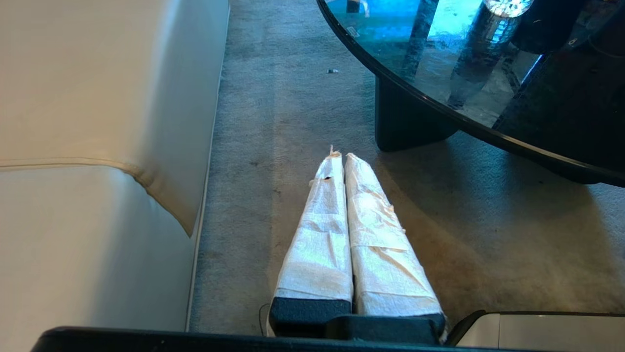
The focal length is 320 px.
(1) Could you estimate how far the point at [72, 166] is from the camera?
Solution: 14.5 in
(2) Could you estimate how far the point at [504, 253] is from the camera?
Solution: 28.8 in
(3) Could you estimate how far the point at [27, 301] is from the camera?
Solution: 11.2 in
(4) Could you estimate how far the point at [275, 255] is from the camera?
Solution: 29.2 in
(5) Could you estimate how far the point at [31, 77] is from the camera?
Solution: 17.2 in
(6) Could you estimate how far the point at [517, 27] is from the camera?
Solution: 18.5 in
